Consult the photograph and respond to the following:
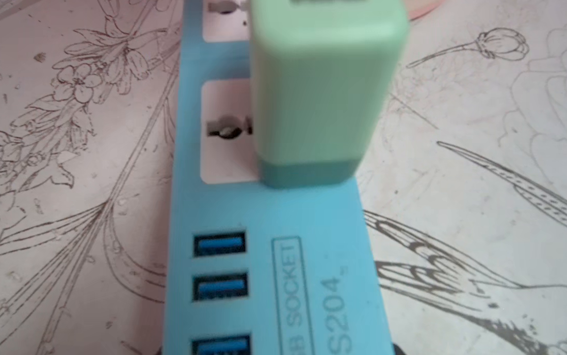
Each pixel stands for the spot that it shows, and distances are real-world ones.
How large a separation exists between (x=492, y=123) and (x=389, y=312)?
80 mm

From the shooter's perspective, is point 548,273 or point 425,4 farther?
point 425,4

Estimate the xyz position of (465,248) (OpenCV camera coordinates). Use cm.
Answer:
(5.8, 2.1, 11.2)

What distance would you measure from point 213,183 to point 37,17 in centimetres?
14.8

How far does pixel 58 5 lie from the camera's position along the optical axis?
6.61 inches

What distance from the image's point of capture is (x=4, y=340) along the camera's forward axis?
0.340ft

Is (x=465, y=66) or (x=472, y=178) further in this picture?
(x=465, y=66)

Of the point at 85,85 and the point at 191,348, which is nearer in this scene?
the point at 191,348

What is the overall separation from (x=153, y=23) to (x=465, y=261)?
15.8 cm

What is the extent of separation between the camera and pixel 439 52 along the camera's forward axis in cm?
14.9

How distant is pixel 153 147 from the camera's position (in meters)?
0.131

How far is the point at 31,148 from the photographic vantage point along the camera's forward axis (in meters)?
0.132

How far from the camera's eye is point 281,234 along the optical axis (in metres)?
0.078

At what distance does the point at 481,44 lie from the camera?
15.0cm

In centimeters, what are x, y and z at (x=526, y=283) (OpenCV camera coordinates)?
(7.4, 3.0, 10.7)

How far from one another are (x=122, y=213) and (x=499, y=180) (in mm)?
132

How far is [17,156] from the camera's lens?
131 millimetres

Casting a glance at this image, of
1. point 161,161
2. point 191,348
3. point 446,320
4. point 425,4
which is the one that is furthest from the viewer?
point 425,4

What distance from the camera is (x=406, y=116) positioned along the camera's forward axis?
0.135 m

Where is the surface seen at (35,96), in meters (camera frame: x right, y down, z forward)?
(-0.103, -0.032, 0.143)

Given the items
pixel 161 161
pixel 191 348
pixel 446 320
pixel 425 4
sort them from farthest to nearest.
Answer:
pixel 425 4 → pixel 161 161 → pixel 446 320 → pixel 191 348

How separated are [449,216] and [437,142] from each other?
2.8 centimetres

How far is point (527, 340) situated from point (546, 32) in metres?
0.126
